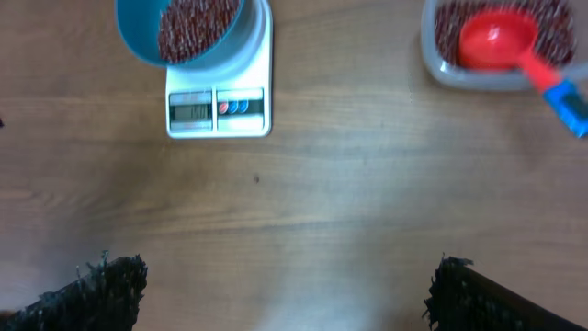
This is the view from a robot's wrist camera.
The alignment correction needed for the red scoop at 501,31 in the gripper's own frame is 21.4cm right and 6.9cm up.
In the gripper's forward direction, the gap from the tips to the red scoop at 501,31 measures 26.4cm.
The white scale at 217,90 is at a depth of 40.2cm.
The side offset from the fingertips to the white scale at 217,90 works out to 10.3cm left.
